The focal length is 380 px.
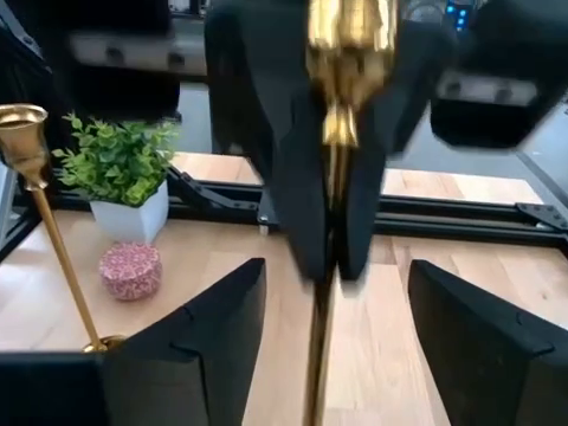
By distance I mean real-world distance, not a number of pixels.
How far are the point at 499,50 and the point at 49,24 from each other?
0.482 ft

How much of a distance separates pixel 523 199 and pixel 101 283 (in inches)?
24.33

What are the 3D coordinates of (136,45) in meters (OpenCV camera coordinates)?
(-0.049, -0.057, 0.131)

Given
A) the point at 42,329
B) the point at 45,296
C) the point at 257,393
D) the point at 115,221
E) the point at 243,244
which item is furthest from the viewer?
the point at 243,244

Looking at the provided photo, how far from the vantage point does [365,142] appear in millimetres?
102

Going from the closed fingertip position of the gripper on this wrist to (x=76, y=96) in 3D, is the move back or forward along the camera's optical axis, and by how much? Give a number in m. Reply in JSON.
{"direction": "forward", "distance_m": 0.032}

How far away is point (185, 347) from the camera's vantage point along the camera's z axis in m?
0.060

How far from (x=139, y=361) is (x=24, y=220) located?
565 millimetres

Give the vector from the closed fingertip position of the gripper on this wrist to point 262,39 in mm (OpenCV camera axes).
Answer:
(-23, -69, 5)

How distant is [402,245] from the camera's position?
0.502m

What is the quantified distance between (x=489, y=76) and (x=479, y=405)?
113 millimetres

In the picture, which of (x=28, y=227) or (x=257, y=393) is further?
(x=28, y=227)

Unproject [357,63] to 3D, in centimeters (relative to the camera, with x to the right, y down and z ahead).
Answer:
(2.0, -4.0, 10.2)

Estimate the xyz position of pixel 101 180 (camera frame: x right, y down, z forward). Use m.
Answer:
(-0.193, -0.035, 0.417)

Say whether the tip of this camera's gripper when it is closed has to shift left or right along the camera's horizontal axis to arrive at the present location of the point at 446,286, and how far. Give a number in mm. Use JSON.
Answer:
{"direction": "right", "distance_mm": 19}

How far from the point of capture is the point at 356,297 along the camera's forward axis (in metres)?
0.428

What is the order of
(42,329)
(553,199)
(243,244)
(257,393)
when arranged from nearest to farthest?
(257,393)
(42,329)
(243,244)
(553,199)

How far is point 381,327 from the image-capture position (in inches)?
15.57

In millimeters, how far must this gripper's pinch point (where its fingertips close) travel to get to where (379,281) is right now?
360

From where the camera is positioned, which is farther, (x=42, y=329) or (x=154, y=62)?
(x=42, y=329)

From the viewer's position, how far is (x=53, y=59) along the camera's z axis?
130 mm

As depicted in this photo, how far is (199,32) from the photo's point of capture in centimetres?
12.9

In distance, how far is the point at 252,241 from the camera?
0.499 m

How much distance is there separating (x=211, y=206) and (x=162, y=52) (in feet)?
1.286

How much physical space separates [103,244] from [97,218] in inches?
1.59

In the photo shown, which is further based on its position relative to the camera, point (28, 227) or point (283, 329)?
point (28, 227)

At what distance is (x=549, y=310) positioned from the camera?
420mm
